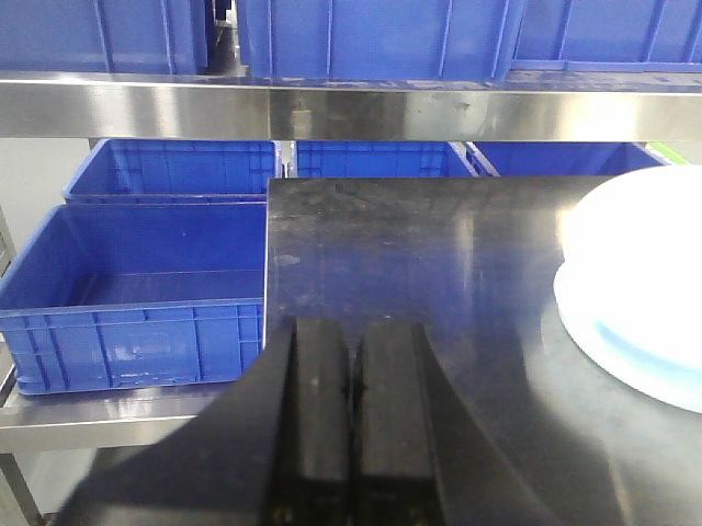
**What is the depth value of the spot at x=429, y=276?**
about 456 millimetres

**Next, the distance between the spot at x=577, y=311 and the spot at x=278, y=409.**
about 374 millimetres

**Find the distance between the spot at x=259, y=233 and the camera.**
about 1073 millimetres

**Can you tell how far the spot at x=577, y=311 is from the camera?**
about 402 millimetres

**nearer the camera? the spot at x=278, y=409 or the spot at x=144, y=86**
the spot at x=278, y=409

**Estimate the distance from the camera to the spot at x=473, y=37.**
about 598 millimetres

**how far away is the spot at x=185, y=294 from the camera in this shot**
about 1042 millimetres

